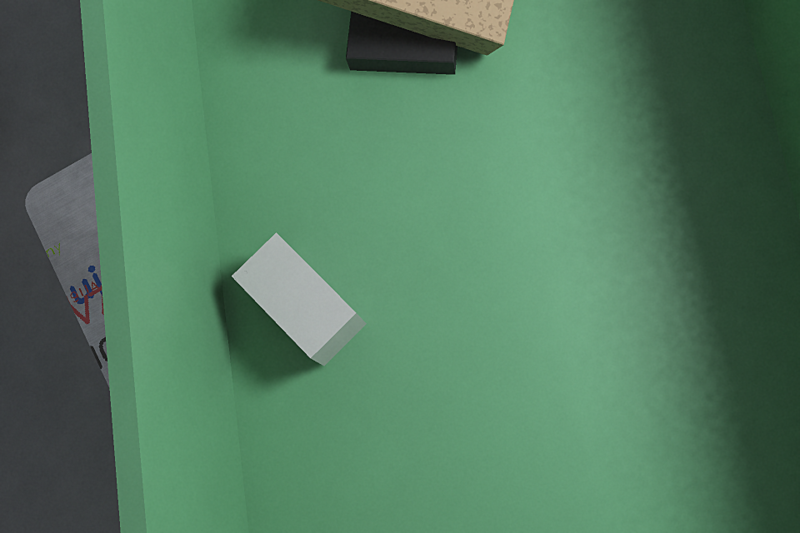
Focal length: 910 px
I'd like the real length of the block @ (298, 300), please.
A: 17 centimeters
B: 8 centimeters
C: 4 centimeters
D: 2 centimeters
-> B
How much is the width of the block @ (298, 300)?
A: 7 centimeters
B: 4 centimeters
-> B
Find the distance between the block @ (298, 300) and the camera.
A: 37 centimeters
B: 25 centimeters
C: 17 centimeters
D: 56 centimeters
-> D
